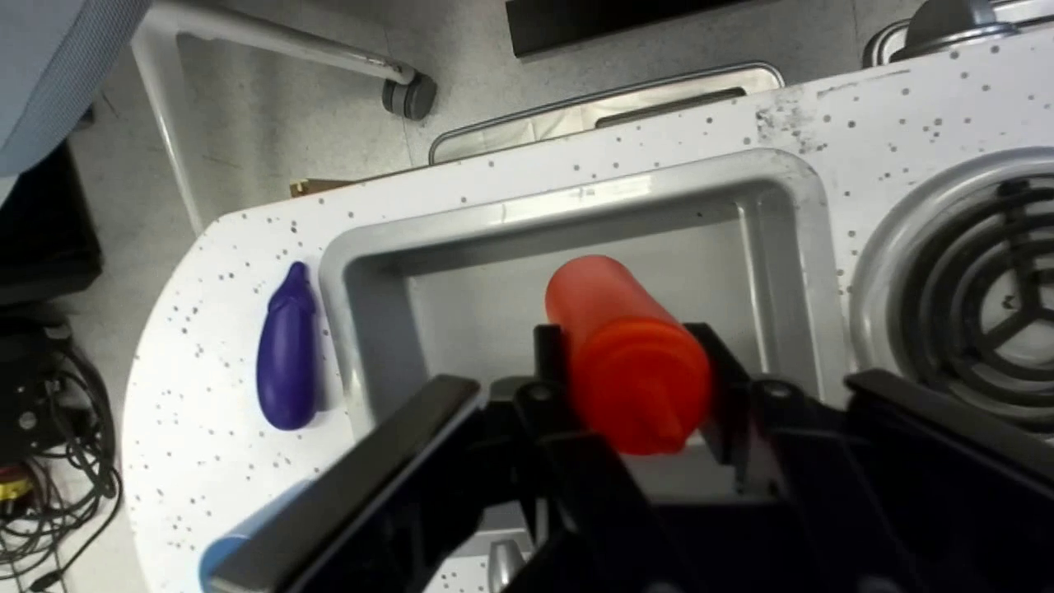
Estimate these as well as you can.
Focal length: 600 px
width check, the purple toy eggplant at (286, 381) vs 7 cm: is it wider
no
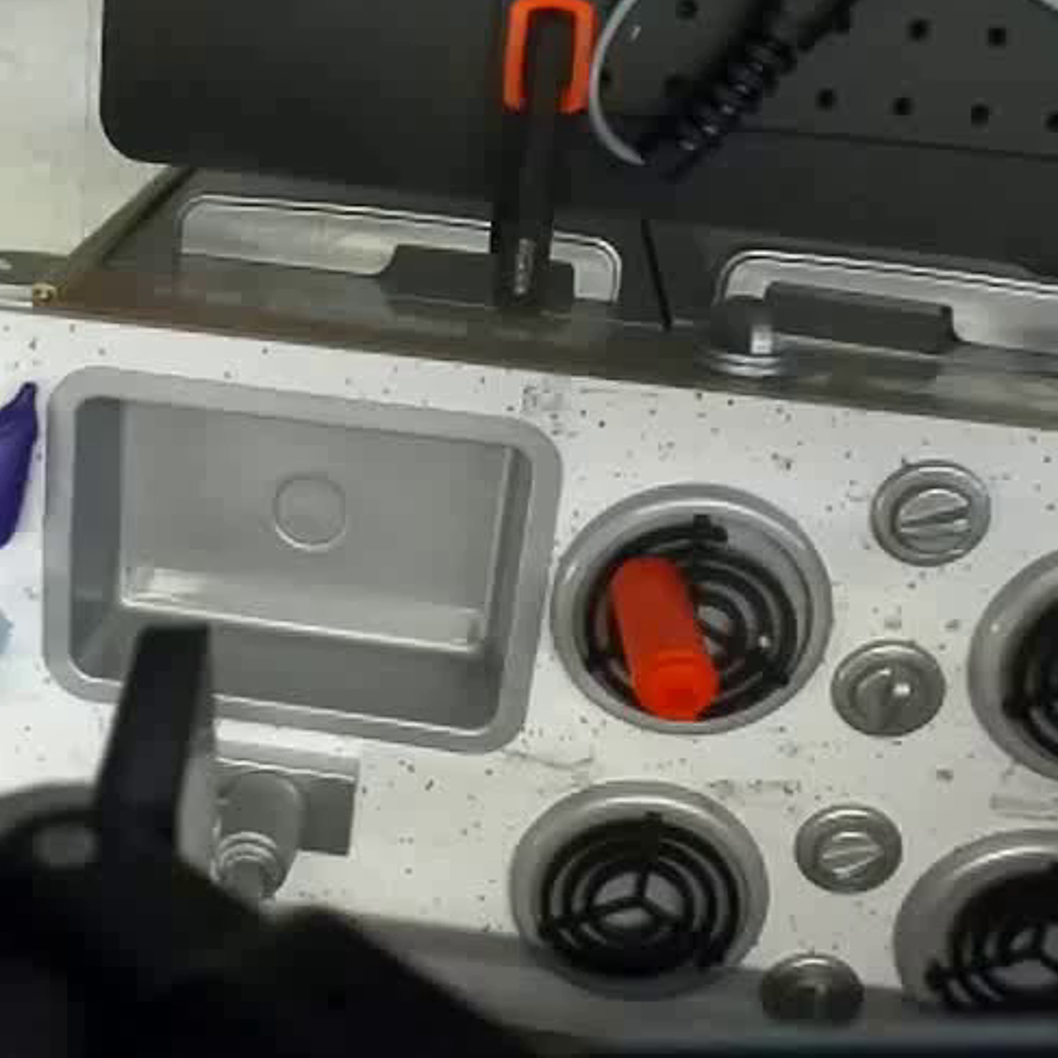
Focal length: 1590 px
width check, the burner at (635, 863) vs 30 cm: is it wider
no
